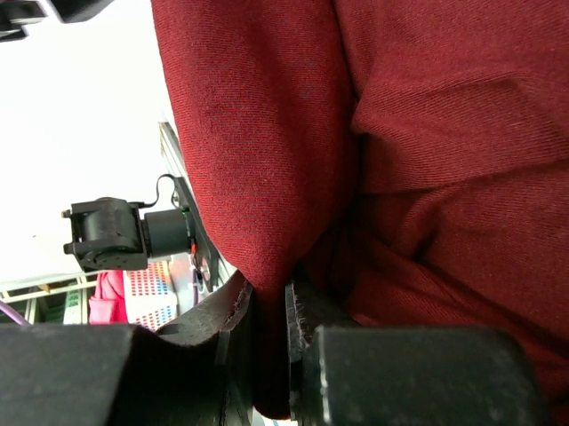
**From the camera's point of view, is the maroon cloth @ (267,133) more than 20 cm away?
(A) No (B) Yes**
(A)

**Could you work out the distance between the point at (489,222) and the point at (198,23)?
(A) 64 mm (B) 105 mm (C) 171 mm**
(B)

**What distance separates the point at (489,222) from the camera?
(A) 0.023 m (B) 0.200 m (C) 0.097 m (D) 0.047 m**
(C)

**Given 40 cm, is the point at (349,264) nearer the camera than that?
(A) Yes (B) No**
(A)

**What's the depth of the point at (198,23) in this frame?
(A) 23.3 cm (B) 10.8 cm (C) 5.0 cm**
(B)

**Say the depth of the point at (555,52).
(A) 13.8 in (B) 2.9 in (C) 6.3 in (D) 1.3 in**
(B)

